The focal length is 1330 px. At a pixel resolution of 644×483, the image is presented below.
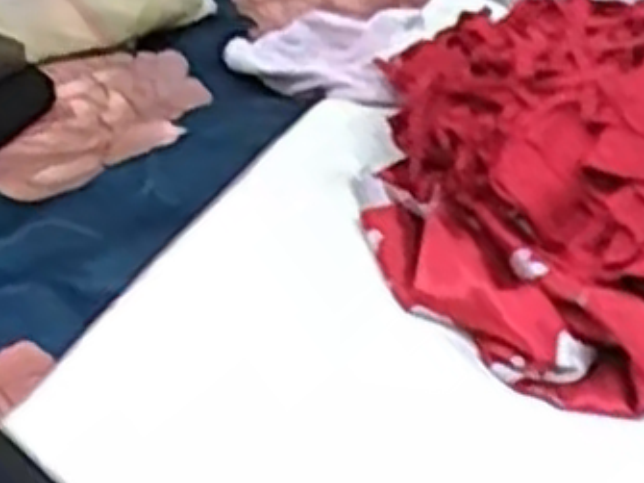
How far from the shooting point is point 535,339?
68.0 cm

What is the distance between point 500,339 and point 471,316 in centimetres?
2.3

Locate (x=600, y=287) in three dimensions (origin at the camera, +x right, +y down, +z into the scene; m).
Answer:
(0.143, 0.025, 0.709)

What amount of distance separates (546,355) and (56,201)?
0.989ft

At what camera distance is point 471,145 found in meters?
0.784

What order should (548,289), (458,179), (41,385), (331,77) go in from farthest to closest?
1. (331,77)
2. (458,179)
3. (548,289)
4. (41,385)

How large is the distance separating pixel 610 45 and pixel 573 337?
0.602 feet

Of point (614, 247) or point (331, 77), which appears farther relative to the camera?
point (331, 77)

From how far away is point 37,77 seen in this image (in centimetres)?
84.5

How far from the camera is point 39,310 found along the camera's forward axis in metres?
0.711

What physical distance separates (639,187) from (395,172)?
16.4 cm

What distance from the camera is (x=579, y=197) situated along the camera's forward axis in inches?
29.48

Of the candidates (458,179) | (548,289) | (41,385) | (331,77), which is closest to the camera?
(41,385)

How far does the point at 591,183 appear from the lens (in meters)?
0.745

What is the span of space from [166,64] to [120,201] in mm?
158

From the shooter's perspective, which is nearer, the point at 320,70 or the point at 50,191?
the point at 50,191

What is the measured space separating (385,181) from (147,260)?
0.545ft

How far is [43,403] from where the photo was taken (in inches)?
24.94

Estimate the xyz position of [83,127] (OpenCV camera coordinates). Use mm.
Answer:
(-153, -73, 851)

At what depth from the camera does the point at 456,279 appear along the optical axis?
0.720 meters

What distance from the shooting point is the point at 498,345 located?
0.699 meters

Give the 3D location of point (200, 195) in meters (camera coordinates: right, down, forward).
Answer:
(-0.071, -0.027, 0.778)

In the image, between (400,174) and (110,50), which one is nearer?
(400,174)
